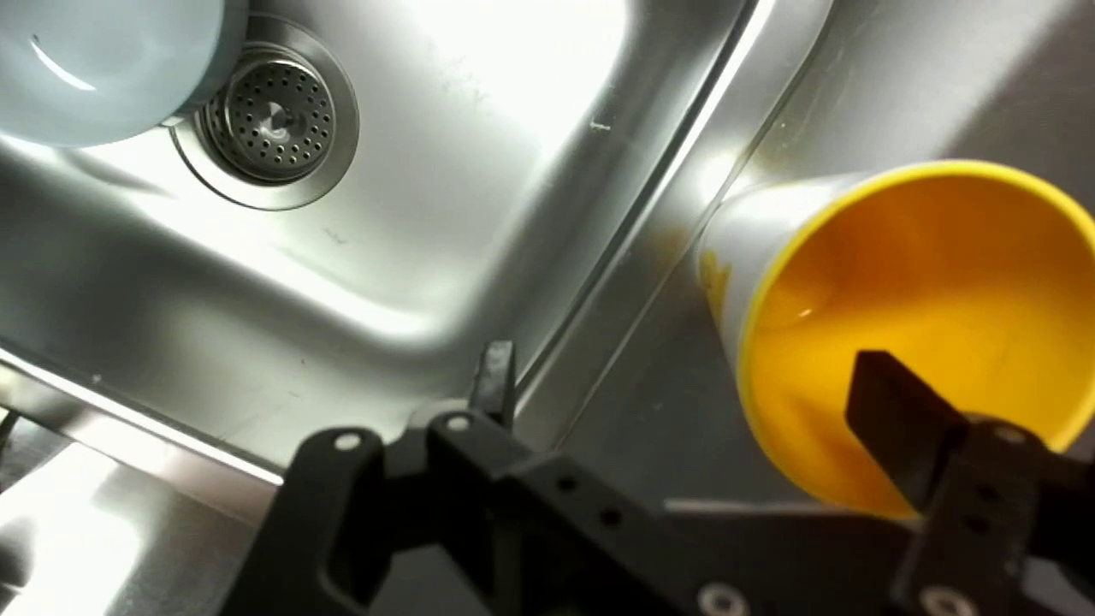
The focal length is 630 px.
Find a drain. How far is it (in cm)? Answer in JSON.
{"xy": [268, 144], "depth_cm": 40.2}
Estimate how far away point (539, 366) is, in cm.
30.9
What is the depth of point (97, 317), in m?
0.36
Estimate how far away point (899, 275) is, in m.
0.22
